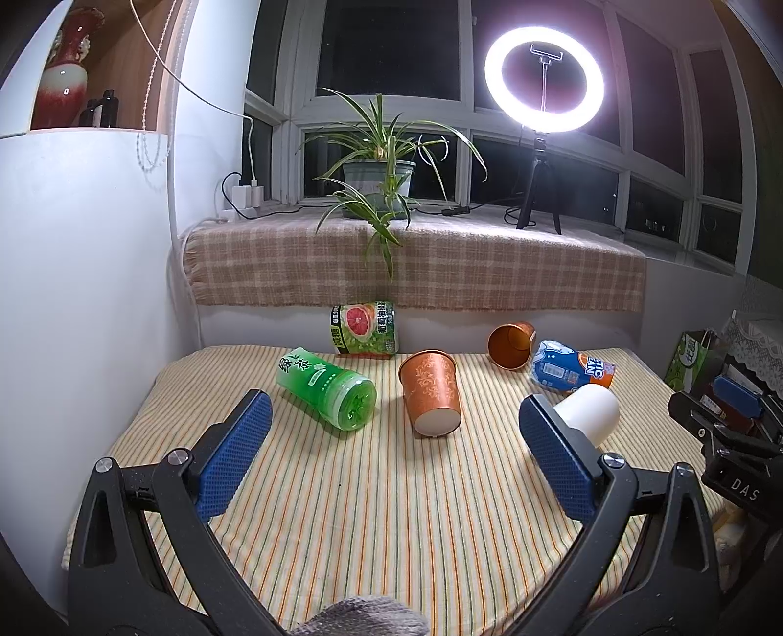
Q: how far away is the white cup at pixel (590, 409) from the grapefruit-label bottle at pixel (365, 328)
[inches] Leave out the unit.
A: 12.2
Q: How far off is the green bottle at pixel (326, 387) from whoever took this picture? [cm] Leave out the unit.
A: 30.0
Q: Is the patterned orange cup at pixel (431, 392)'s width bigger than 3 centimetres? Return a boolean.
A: true
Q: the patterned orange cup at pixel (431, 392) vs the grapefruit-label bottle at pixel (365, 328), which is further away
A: grapefruit-label bottle
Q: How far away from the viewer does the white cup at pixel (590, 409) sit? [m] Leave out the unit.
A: 0.244
